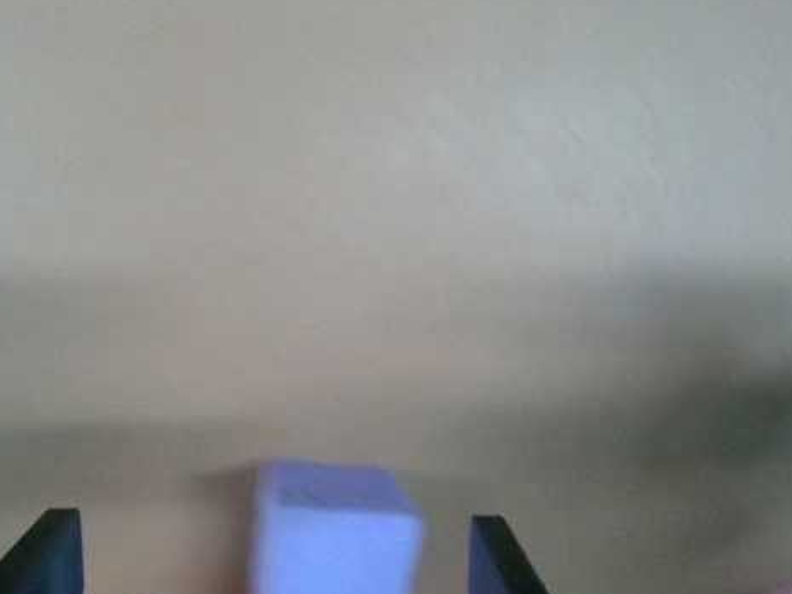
State the lateral offset of the blue block at pixel <338, 535> with respect to the gripper tips. (Unit: cm) 2 cm right.
Compute the distance along the gripper's forward axis from the finger tips to the blue block at pixel <338, 535>. (Unit: cm) About 9 cm along the axis.
